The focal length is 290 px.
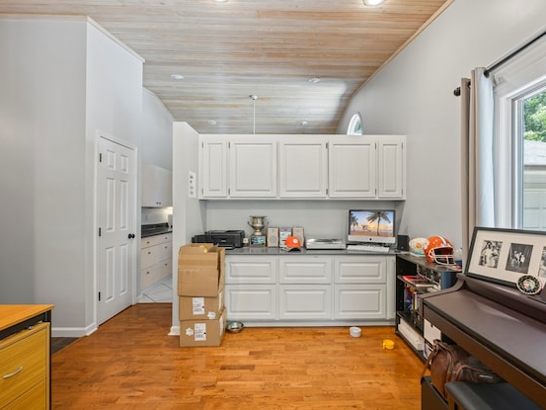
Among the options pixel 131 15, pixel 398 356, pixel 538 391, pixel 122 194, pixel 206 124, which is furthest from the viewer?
pixel 206 124

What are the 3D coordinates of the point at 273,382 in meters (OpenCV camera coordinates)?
(0.01, 1.29, 2.11)

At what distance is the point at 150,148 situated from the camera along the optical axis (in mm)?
5324

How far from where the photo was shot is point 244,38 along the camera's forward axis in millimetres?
3163

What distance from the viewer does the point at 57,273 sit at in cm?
300

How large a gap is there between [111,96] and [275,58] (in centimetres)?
197

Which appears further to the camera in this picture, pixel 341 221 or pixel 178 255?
pixel 341 221

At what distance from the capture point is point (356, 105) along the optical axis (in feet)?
15.9

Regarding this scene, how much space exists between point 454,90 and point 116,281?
13.1 ft

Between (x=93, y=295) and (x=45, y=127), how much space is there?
5.74ft

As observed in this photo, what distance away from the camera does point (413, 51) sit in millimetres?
3025

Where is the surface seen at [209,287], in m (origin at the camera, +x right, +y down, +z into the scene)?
(-0.56, 0.75, 2.65)

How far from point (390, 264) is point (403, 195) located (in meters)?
0.81

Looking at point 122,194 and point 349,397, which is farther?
point 122,194

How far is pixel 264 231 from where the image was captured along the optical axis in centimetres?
364

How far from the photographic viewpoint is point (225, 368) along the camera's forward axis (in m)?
2.33

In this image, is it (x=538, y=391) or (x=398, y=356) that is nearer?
(x=538, y=391)

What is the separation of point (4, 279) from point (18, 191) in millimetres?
872

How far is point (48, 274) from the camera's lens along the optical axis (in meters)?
3.00

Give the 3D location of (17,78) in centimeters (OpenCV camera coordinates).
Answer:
(-252, -125, 302)

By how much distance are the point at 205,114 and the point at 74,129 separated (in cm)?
320

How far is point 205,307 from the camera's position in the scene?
2682 millimetres

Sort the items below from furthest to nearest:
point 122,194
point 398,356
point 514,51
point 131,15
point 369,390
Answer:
point 122,194 → point 131,15 → point 398,356 → point 369,390 → point 514,51
